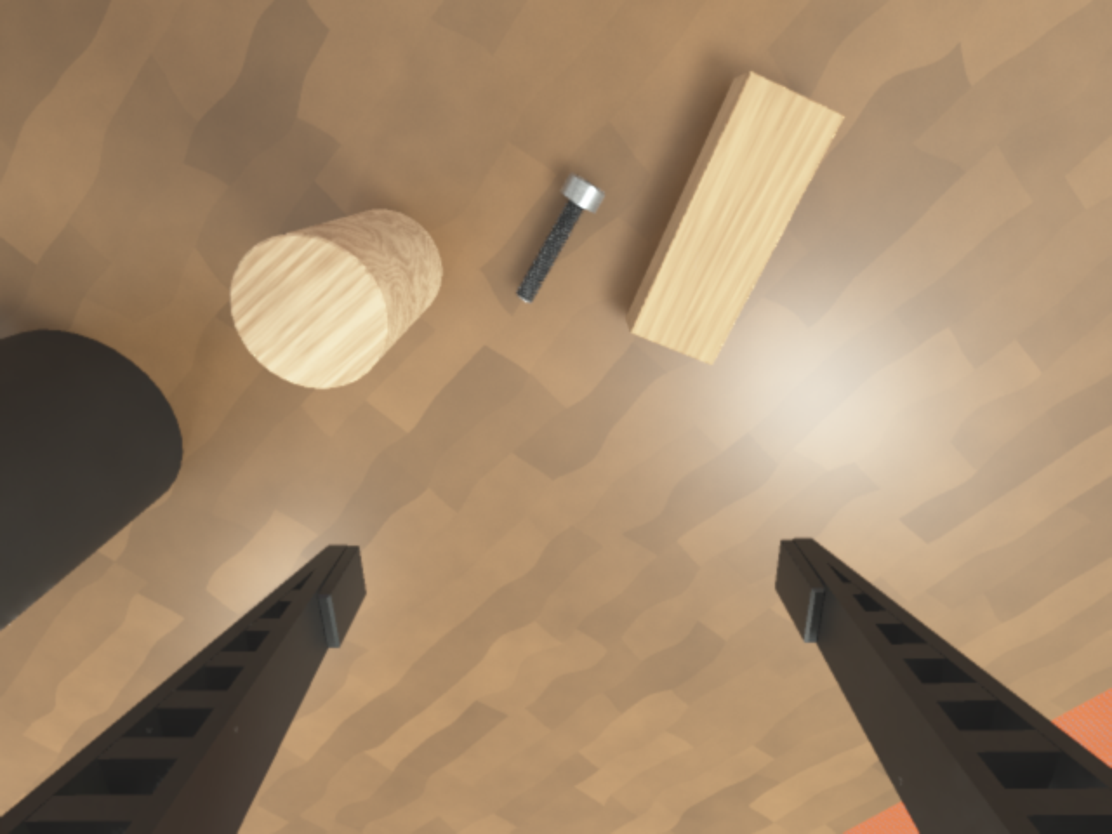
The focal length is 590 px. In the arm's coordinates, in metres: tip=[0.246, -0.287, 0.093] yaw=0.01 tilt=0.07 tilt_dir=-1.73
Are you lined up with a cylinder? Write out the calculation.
Cylinder: at (334, 296)
Where the gripper would land: (569, 349)
Offset right in the picture ≈ -0.065 m
Offset up in the picture ≈ 0.041 m
Picture right, in the arm's axes = (cos(yaw), sin(yaw)) = (cos(0.01), sin(0.01)) = (1.000, 0.010)
Picture up, in the arm's axes = (-sin(yaw), cos(yaw)) = (-0.010, 1.000)
Move = offset right · picture right + offset up · picture up = -0.065 · (1.000, 0.010) + 0.041 · (-0.010, 1.000) = (-0.065, 0.040) m
Goal = tip + move = (0.246, -0.287) + (-0.065, 0.040) = (0.181, -0.247) m
Distance to move = √((-0.065)² + 0.040²) = 0.076 m
Lined up (within 0.02 m)? 0.076 ≥ 0.02, so no
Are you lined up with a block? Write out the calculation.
Block: at (730, 214)
Where the gripper would land: (569, 349)
Offset right in the picture ≈ 0.057 m
Offset up in the picture ≈ 0.055 m
Picture right, in the arm's axes = (cos(yaw), sin(yaw)) = (cos(0.01), sin(0.01)) = (1.000, 0.010)
Picture up, in the arm's axes = (-sin(yaw), cos(yaw)) = (-0.010, 1.000)
Move = offset right · picture right + offset up · picture up = 0.057 · (1.000, 0.010) + 0.055 · (-0.010, 1.000) = (0.056, 0.056) m
Goal = tip + move = (0.246, -0.287) + (0.056, 0.056) = (0.302, -0.231) m
Distance to move = √(0.056² + 0.056²) = 0.079 m
Lined up (within 0.02 m)? 0.079 ≥ 0.02, so no
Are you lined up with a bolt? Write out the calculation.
Bolt: at (560, 231)
Where the gripper would land: (569, 349)
Offset right in the picture ≈ -0.003 m
Offset up in the picture ≈ 0.049 m
Picture right, in the arm's axes = (cos(yaw), sin(yaw)) = (cos(0.01), sin(0.01)) = (1.000, 0.010)
Picture up, in the arm's axes = (-sin(yaw), cos(yaw)) = (-0.010, 1.000)
Move = offset right · picture right + offset up · picture up = -0.003 · (1.000, 0.010) + 0.049 · (-0.010, 1.000) = (-0.003, 0.049) m
Goal = tip + move = (0.246, -0.287) + (-0.003, 0.049) = (0.243, -0.238) m
Distance to move = √((-0.003)² + 0.049²) = 0.049 m
Lined up (within 0.02 m)? 0.049 ≥ 0.02, so no
